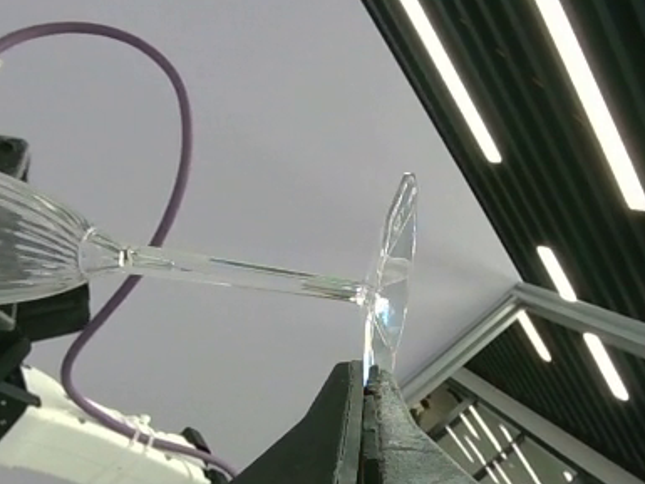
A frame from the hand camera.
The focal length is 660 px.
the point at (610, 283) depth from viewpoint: 3.1 metres
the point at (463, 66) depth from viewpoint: 3.0 metres
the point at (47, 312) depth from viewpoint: 0.4 metres
